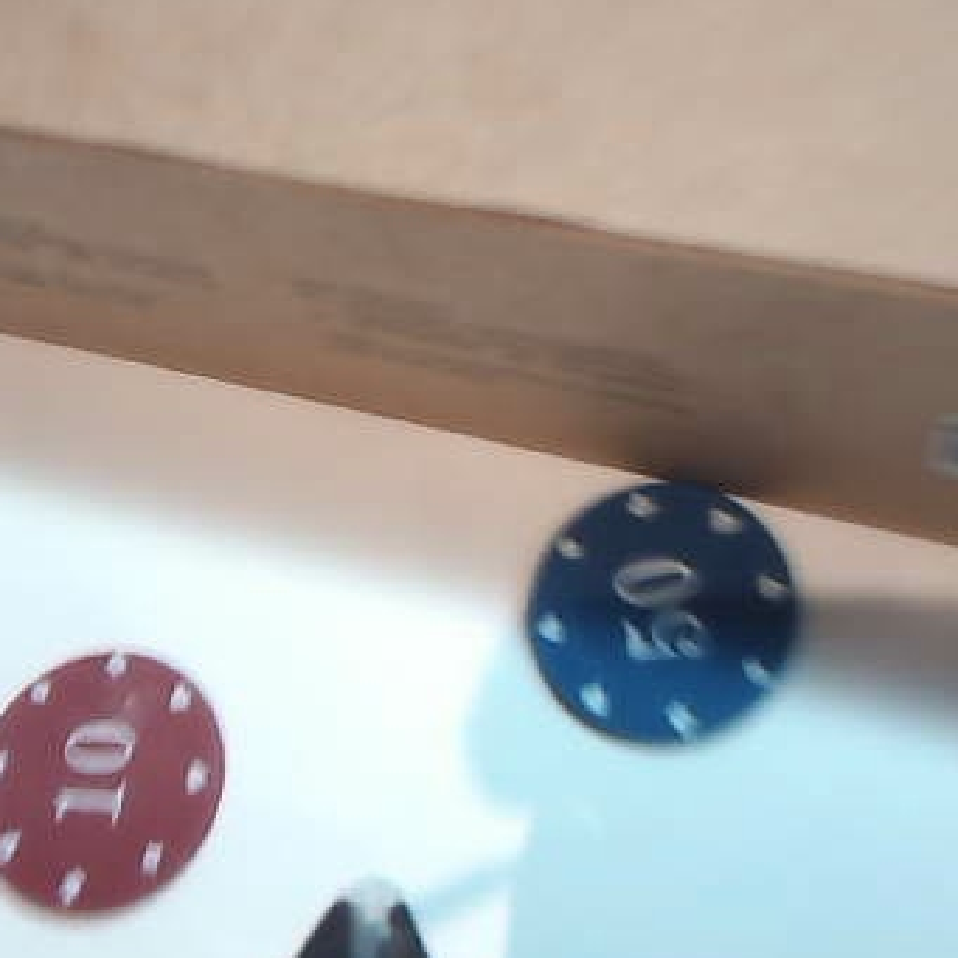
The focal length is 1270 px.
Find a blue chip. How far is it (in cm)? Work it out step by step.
Position in the image: (661, 613)
Edge pixels: (537, 670), (786, 559)
Apparent size = √((786 − 537)² + (670 − 559)²) = 273 px
Real size ≈ 3.9 cm
Depth = focal length × real size ÷ apparent size = 1270 × 3.9 ÷ 273 = 18.1 cm
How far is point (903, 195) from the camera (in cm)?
12.9
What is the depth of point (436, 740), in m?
0.185
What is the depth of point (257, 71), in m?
0.151
